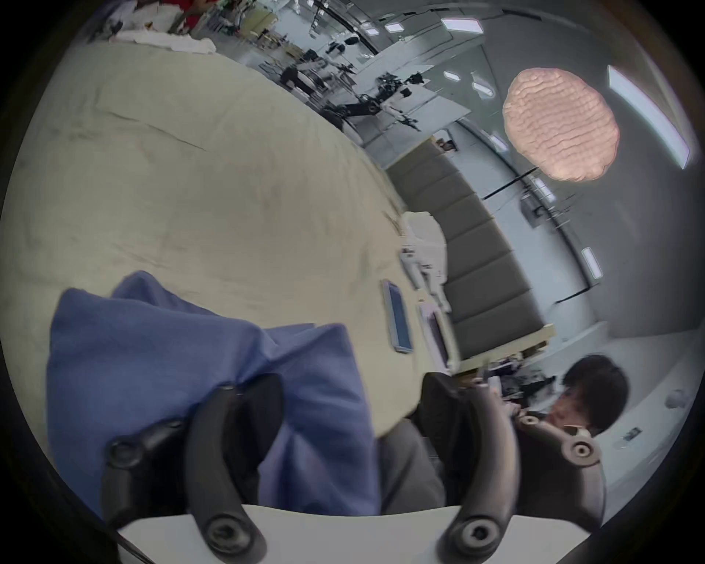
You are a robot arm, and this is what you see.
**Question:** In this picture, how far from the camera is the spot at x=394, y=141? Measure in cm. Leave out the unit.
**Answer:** 259.7

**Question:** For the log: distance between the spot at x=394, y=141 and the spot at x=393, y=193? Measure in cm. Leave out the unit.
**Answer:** 239.3

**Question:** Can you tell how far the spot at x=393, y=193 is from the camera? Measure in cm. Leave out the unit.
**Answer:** 93.7

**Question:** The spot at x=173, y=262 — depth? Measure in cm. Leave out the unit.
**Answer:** 13.1

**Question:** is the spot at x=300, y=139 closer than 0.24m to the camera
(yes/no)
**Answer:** No.

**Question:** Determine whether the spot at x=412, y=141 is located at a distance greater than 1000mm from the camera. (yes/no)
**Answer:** Yes.

